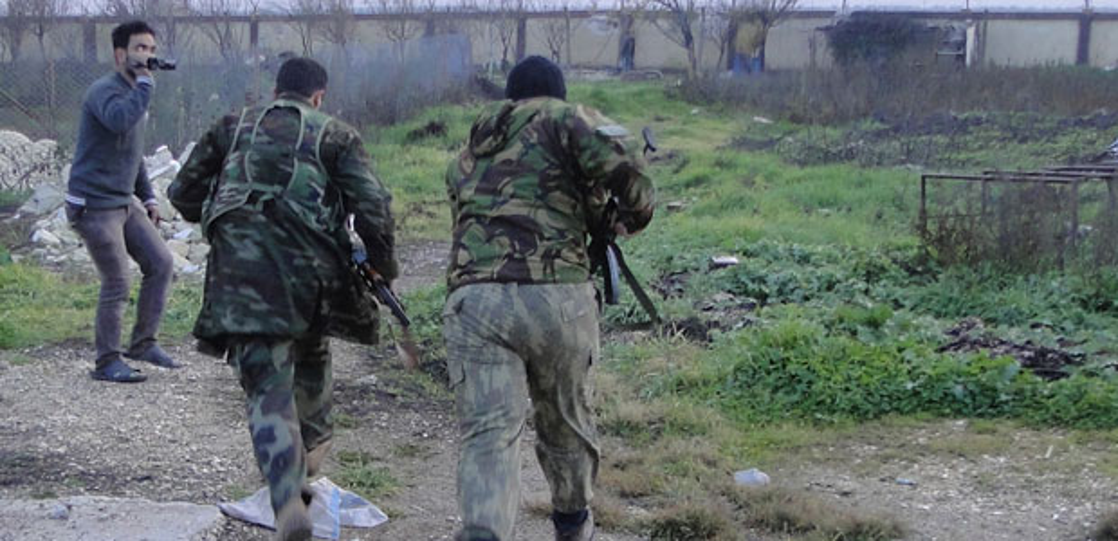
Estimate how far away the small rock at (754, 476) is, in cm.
550.8
